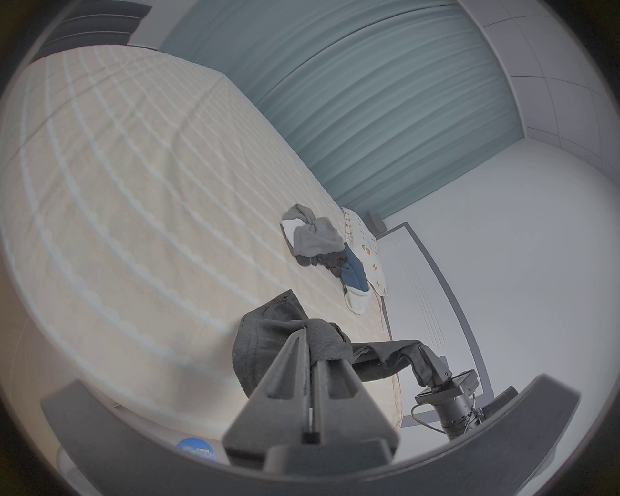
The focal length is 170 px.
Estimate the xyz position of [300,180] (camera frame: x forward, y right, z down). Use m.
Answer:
(0.924, -0.047, -0.391)

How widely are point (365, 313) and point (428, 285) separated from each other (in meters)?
0.503

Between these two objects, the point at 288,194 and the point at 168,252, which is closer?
the point at 168,252

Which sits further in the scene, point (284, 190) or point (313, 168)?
point (313, 168)

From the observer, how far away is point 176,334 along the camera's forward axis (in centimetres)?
17.7

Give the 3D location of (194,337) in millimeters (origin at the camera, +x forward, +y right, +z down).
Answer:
(196, -166, 131)

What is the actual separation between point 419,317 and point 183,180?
3.866ft

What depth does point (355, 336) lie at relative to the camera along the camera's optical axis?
1.897 ft

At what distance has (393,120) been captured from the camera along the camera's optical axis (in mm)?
1165

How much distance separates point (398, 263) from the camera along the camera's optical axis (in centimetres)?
118.7

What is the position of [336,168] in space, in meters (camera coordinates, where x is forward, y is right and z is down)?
(1.507, 0.262, -0.763)

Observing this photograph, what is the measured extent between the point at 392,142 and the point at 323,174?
724mm

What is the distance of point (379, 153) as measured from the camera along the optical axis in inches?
53.90

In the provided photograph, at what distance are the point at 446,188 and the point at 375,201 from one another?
2.622 ft

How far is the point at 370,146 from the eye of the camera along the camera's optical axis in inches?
52.90

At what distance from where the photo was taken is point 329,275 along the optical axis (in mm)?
645

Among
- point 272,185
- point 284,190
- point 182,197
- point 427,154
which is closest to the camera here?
point 182,197

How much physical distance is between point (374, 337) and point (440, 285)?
1.778 feet

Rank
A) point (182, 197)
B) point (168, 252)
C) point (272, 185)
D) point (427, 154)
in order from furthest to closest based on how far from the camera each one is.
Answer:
point (427, 154) > point (272, 185) > point (182, 197) > point (168, 252)

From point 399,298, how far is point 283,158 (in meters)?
1.121

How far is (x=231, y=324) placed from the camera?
0.256 m

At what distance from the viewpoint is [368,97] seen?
1.078 meters

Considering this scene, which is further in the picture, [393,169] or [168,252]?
[393,169]
